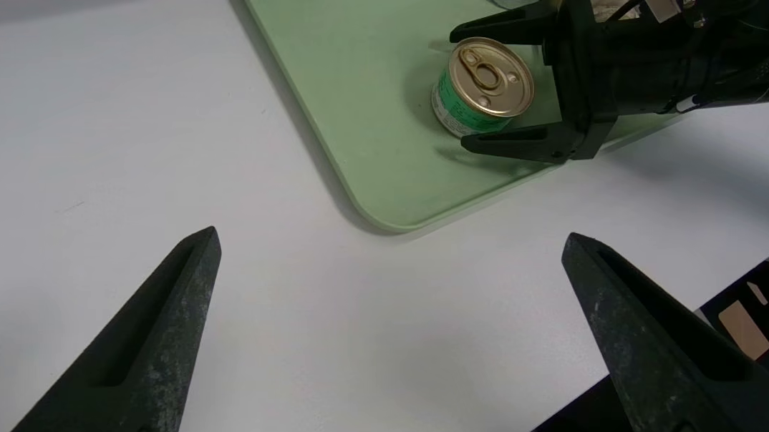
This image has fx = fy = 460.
the can est. width (cm): 5.7
the can depth (from camera) (cm): 30.8
